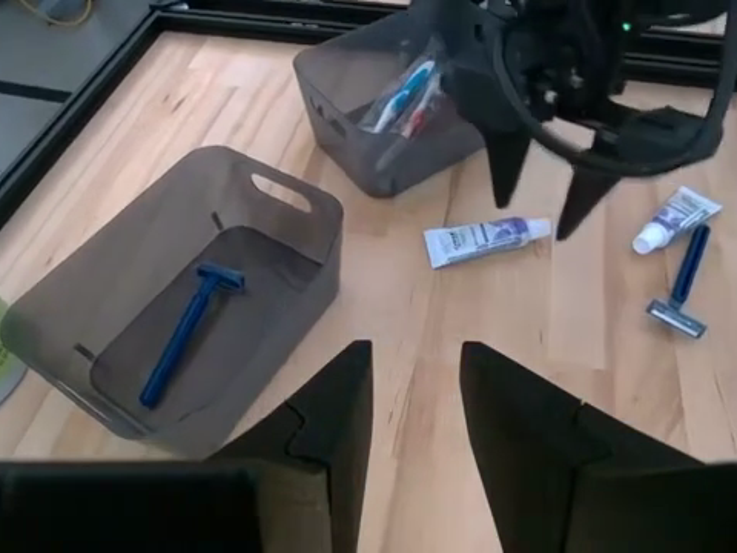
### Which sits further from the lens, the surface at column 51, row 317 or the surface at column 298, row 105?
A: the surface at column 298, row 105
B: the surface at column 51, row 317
A

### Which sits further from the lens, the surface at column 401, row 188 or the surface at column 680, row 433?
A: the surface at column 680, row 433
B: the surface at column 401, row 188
B

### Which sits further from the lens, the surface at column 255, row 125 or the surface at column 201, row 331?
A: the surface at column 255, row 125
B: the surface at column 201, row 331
A

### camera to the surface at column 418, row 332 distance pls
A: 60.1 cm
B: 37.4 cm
B

